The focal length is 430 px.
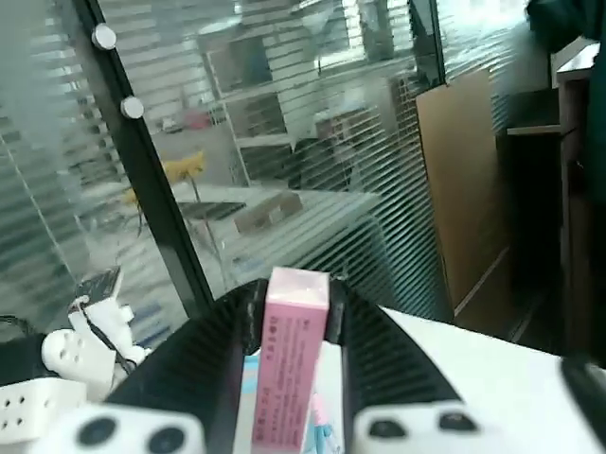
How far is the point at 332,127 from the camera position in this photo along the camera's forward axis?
0.980 m

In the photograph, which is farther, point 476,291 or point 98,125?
point 476,291

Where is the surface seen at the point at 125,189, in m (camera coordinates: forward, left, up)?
(0.694, 0.303, 0.061)

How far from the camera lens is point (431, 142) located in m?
1.194

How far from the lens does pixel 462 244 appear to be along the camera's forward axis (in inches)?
53.79

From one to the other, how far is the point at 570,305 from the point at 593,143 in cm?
50.6

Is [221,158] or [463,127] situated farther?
[463,127]

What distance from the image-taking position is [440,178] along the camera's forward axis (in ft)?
4.074

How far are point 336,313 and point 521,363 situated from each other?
534 millimetres

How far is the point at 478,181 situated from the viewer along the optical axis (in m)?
1.398

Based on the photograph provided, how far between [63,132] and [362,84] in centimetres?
65.7

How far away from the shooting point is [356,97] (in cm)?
101.5

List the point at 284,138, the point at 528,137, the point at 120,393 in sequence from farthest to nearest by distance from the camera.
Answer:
the point at 528,137 → the point at 284,138 → the point at 120,393

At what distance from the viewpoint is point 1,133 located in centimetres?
57.3

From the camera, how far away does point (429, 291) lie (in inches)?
51.40

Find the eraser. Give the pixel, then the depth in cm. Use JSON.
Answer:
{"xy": [294, 369], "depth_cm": 13.2}

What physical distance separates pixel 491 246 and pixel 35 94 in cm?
139.4

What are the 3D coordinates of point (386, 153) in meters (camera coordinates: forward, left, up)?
(1.113, -0.194, 0.192)
